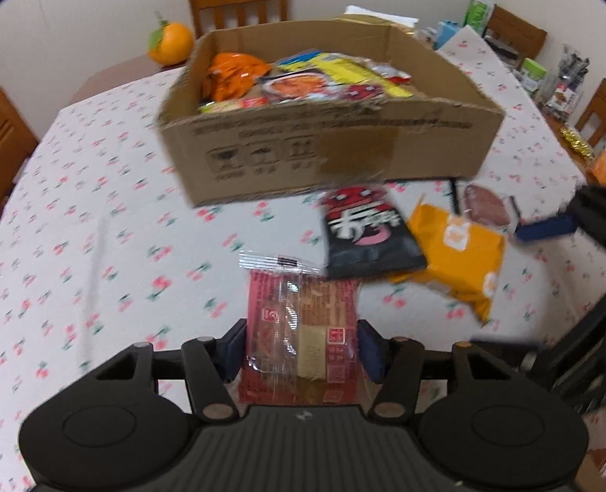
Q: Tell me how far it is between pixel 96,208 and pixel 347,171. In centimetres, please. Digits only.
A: 21.9
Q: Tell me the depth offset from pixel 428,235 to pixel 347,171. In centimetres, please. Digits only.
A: 3.5
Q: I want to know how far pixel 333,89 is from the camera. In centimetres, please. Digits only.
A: 24.1
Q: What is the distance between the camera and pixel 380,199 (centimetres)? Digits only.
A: 18.2
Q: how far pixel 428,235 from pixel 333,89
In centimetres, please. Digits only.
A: 16.3
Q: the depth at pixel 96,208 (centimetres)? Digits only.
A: 21.4
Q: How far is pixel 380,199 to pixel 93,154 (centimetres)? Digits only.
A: 30.7
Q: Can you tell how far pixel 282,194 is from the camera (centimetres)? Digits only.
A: 21.6
